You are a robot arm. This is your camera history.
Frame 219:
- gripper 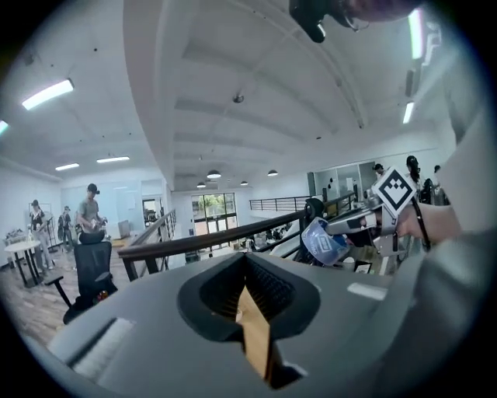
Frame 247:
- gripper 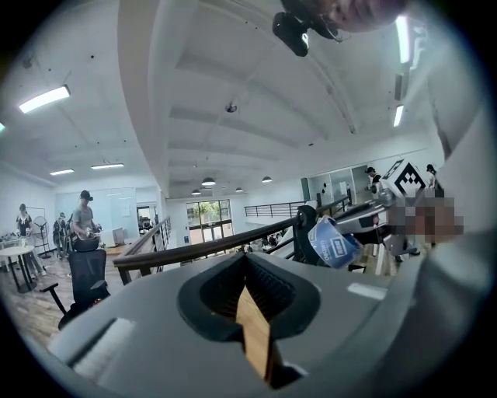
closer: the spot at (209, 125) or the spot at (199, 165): the spot at (209, 125)
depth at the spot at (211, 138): 3.90 m
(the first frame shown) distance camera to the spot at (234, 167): 7.11 m
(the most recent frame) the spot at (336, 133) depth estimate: 3.66 m
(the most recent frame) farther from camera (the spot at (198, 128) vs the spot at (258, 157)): the spot at (258, 157)
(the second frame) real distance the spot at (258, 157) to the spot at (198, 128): 3.18 m
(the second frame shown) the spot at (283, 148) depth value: 5.20 m
